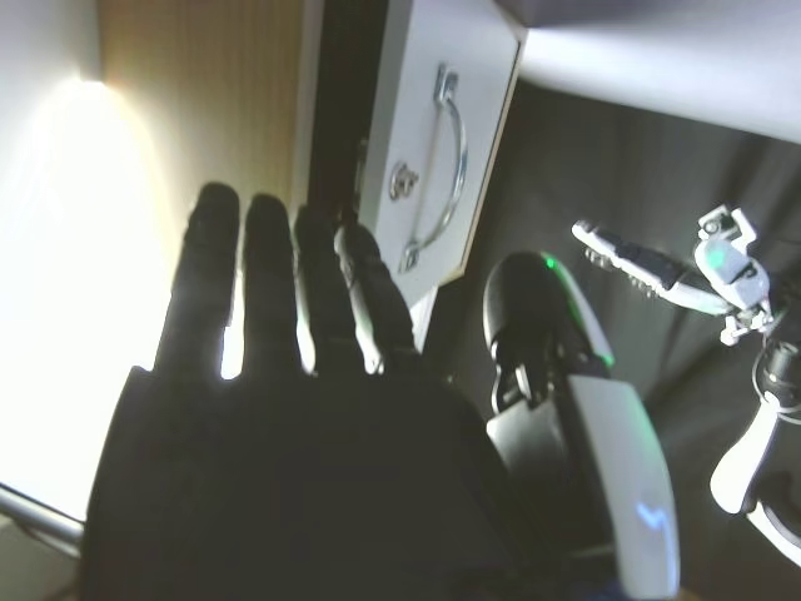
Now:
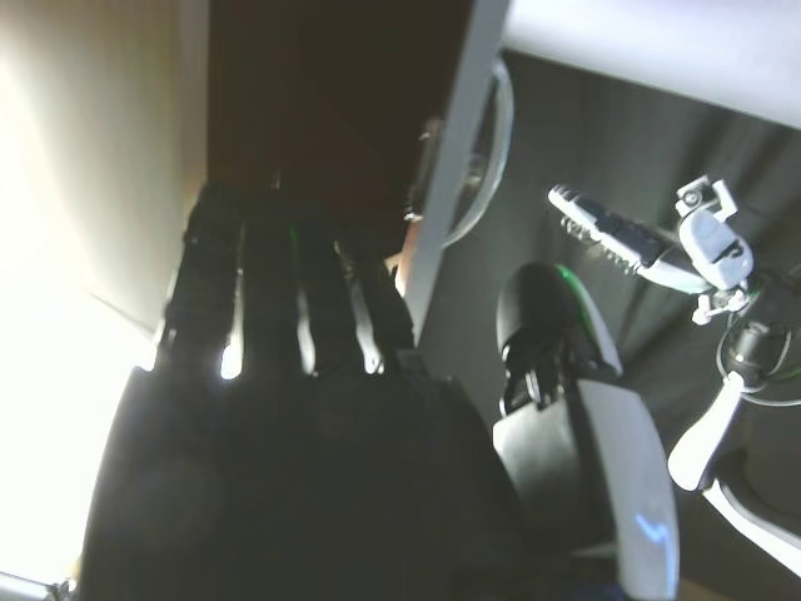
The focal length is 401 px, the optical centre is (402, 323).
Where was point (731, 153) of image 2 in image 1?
[767, 180]
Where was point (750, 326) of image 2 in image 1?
[780, 346]
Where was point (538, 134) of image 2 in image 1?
[574, 166]
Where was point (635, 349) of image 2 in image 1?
[677, 375]
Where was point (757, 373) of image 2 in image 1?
[792, 393]
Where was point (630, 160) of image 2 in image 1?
[665, 189]
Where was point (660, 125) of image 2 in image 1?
[693, 155]
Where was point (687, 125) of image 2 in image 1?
[721, 155]
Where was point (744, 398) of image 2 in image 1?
[781, 418]
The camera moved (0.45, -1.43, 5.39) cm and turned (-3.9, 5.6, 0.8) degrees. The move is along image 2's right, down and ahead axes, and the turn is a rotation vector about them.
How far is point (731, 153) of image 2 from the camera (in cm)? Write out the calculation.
Same point in image 1: (767, 180)
Lens distortion: too large to triangulate
Estimated depth ≈ 72.1 cm
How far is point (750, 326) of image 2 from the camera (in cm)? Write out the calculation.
Same point in image 1: (780, 346)
Lens distortion: too large to triangulate
Estimated depth ≈ 46.6 cm
